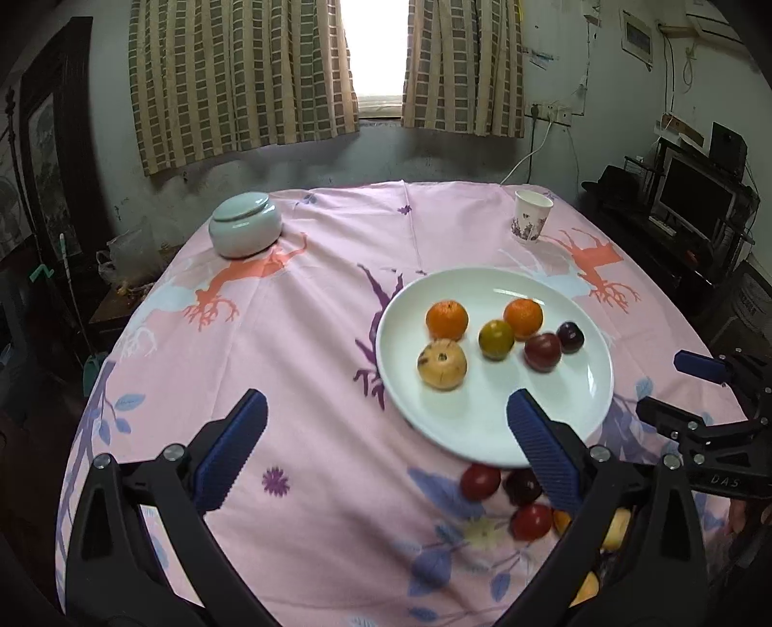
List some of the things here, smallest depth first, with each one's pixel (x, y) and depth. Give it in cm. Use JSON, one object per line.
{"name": "yellow round fruit", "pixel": [562, 519], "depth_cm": 15.3}
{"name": "red tomato", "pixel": [531, 522], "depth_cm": 15.3}
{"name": "red tomato", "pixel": [478, 482], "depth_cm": 18.5}
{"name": "white plate", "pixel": [469, 421], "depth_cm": 24.2}
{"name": "yellow round fruit", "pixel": [442, 365], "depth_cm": 25.5}
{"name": "green tomato", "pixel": [496, 338], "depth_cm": 27.6}
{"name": "orange tangerine", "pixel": [525, 317], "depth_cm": 29.2}
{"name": "orange tangerine", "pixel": [448, 319], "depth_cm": 29.7}
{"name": "white paper cup", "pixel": [532, 208], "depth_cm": 43.1}

